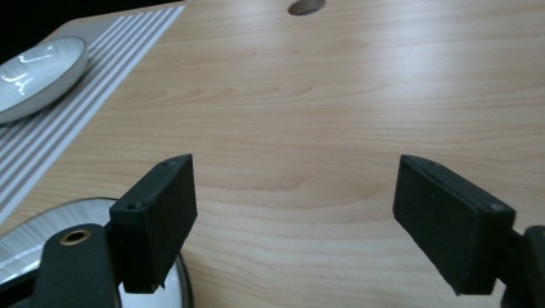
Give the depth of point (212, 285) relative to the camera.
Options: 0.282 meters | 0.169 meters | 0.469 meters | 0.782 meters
0.169 meters
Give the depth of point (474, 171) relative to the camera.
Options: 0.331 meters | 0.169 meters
0.169 meters
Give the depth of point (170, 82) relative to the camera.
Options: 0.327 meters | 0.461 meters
0.327 meters
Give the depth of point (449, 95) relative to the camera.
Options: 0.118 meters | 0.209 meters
0.209 meters
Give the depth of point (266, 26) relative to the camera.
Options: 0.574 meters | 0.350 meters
0.350 meters
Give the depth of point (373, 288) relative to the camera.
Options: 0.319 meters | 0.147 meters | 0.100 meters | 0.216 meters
0.147 meters
